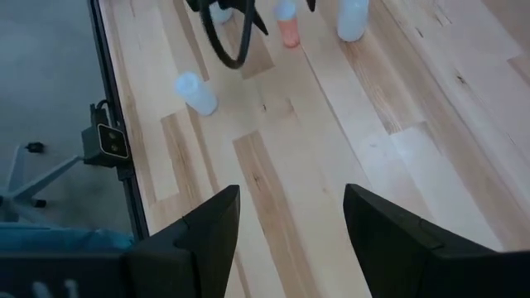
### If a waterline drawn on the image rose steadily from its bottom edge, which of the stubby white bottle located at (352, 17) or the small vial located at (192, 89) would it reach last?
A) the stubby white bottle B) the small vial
A)

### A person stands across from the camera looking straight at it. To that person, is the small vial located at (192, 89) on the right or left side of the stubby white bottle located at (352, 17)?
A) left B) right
B)

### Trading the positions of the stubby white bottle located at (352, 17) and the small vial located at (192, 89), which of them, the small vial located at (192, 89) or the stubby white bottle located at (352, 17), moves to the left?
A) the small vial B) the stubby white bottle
B)

